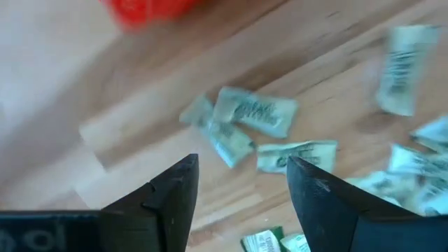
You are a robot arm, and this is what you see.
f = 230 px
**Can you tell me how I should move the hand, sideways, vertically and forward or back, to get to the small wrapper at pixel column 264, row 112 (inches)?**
right 0.8 / up 0.3 / forward 2.9

